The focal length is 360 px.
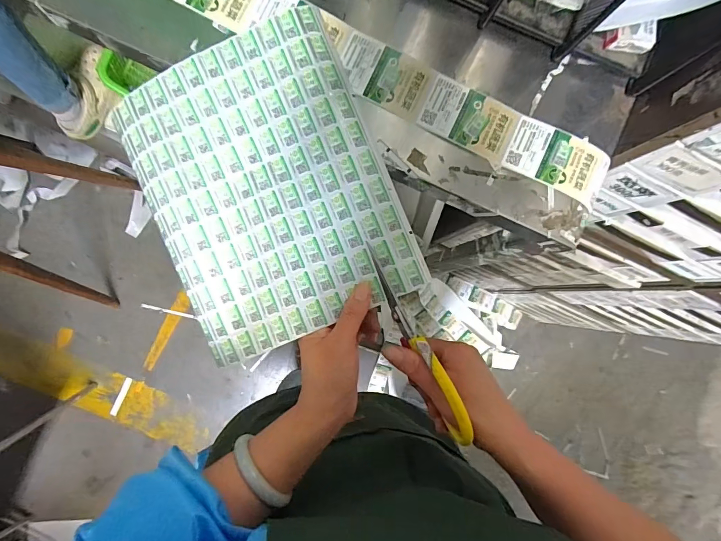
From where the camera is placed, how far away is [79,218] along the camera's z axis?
116.2 centimetres

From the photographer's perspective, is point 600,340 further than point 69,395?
Yes

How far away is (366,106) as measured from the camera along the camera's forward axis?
1.171ft

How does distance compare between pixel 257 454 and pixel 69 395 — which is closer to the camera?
pixel 257 454

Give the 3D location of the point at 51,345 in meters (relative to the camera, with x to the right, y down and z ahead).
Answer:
(-1.145, 0.278, 1.273)

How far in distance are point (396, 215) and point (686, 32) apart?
32.5cm

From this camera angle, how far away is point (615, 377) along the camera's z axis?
1438 mm

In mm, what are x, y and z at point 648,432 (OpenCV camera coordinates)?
(1115, 637, 1455)

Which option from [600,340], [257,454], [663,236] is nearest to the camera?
[257,454]

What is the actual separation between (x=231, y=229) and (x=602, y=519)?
1.304ft

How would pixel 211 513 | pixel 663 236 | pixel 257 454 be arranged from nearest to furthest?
pixel 211 513
pixel 257 454
pixel 663 236

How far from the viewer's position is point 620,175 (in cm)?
40.5

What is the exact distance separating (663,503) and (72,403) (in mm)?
2160

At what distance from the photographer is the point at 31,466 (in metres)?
1.091

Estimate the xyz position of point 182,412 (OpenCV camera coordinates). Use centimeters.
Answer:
(-61.1, 48.6, 119.2)

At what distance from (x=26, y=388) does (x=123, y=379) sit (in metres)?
0.404

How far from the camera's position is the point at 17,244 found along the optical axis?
1149 mm

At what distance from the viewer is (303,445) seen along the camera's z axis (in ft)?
0.994

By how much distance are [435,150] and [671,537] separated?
378 mm

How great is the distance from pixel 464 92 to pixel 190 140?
0.885ft

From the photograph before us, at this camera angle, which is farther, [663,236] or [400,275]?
[663,236]

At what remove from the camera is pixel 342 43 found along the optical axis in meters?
0.362

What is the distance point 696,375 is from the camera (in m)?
1.442
